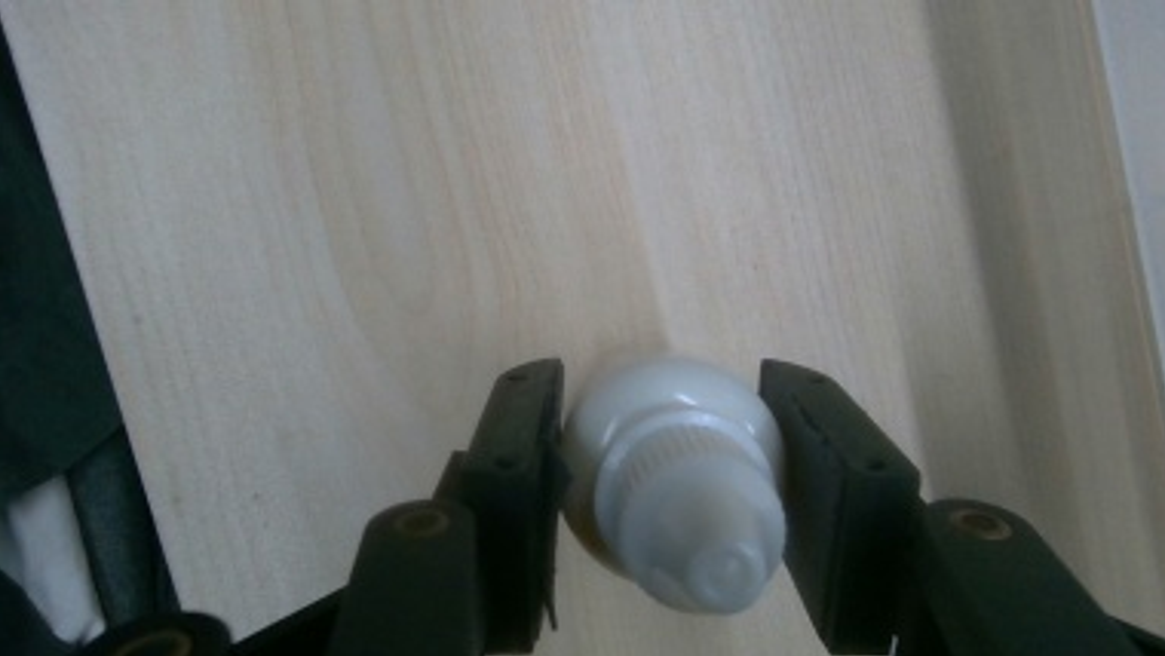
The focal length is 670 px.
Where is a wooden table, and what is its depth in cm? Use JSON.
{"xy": [329, 231], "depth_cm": 13.1}
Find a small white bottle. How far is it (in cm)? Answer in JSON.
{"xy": [669, 492], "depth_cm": 7.2}
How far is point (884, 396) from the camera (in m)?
0.143
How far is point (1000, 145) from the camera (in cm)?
13.9
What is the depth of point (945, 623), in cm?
6.1
